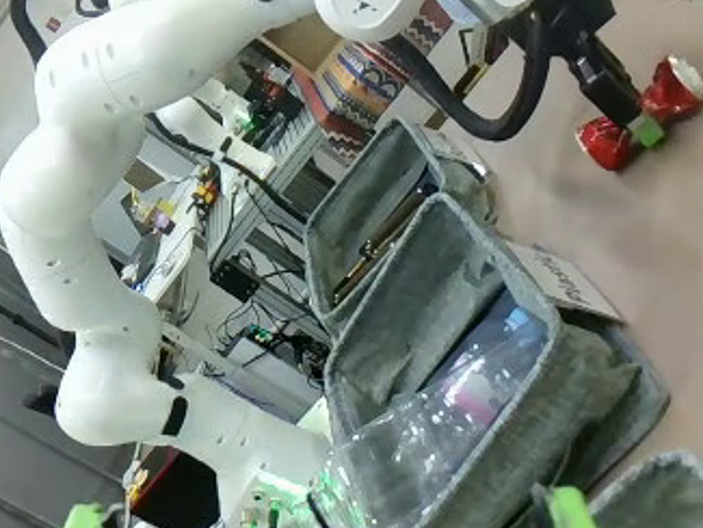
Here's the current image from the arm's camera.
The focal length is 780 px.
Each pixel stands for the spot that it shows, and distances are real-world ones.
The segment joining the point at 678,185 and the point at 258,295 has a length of 197.3 centimetres.
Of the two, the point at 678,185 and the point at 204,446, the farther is the point at 204,446.
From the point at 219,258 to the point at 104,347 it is 141.5 centimetres.
